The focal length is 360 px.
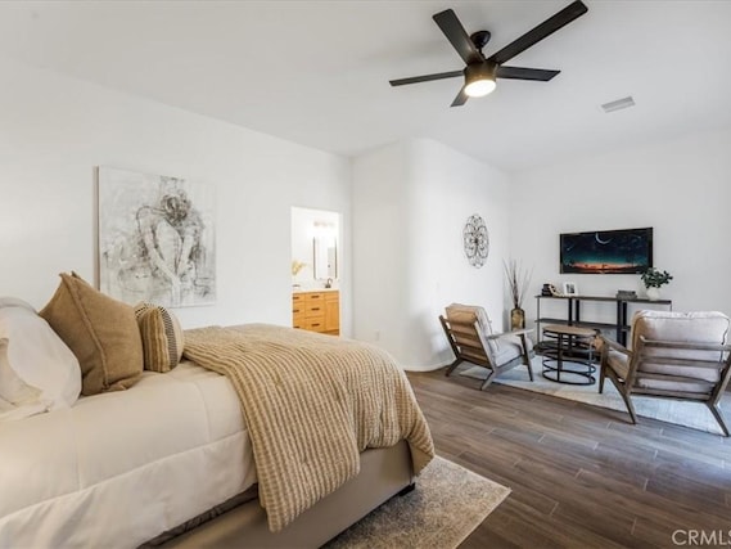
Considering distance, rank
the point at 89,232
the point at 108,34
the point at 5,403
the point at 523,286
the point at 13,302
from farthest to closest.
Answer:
the point at 523,286 → the point at 89,232 → the point at 108,34 → the point at 13,302 → the point at 5,403

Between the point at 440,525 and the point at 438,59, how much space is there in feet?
9.86

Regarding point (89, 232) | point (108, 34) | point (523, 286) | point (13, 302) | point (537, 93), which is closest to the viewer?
point (13, 302)

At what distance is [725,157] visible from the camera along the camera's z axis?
14.6 feet

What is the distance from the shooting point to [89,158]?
2.82 metres

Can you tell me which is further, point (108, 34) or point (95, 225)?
point (95, 225)

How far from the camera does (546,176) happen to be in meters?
5.83

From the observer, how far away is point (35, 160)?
8.46ft

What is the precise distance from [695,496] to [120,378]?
2900 mm

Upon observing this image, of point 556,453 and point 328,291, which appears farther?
point 328,291

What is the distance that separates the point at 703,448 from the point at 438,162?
11.9 feet

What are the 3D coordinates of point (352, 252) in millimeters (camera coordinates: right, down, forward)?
(-194, -308, 5051)

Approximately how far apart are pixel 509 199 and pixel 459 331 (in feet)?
10.9

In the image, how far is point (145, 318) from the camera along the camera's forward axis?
5.23 feet

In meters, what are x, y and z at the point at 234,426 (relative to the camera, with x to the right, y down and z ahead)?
(-0.48, 0.55, 1.29)

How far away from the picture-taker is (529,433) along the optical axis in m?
2.75

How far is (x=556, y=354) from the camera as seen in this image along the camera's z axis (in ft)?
14.2

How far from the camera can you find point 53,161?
2658 millimetres

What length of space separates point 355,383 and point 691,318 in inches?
104

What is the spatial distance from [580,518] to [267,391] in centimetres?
170

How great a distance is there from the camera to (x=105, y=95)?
291 cm

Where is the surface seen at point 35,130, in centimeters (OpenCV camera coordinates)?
(-249, -108, 258)

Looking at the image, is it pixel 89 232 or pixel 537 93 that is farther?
pixel 537 93
